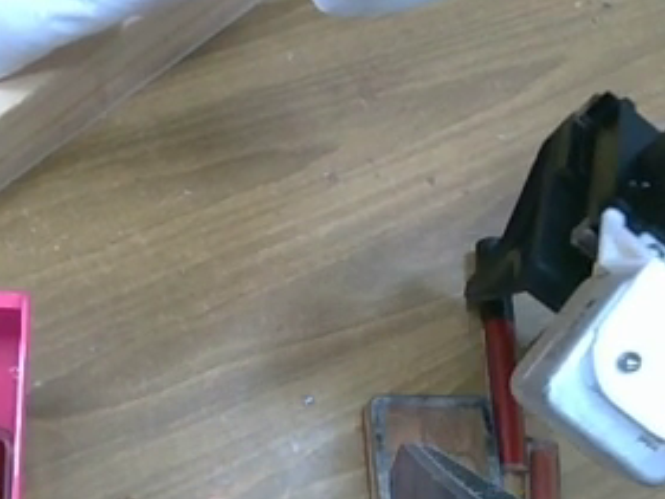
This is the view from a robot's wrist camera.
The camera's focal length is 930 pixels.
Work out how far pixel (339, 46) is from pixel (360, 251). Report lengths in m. About 0.111 m.
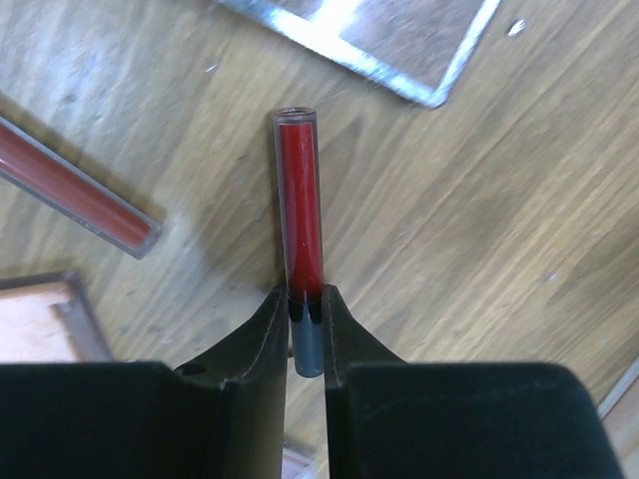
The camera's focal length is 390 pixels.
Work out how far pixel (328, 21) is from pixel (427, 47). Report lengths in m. About 0.029 m.
